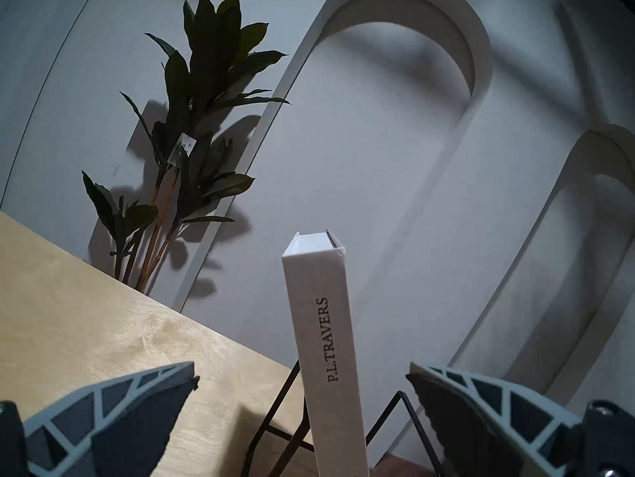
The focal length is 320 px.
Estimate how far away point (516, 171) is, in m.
1.328
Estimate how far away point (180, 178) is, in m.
1.271
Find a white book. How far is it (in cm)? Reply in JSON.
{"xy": [313, 257], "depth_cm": 15.3}
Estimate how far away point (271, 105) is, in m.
1.339
